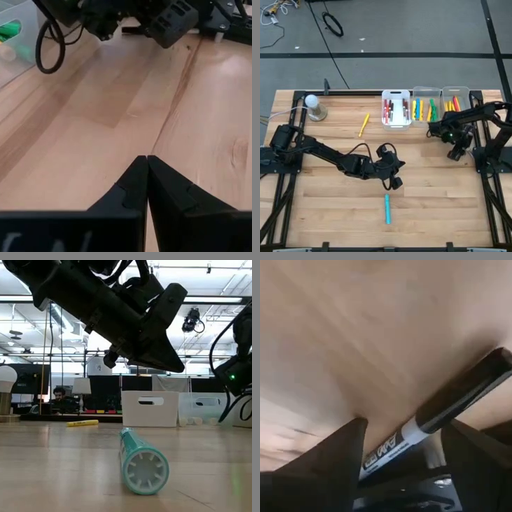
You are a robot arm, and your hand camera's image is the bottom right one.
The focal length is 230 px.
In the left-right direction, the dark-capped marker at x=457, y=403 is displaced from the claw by 18 mm to the right.
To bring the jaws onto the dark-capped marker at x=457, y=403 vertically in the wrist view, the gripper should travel 21 mm up.
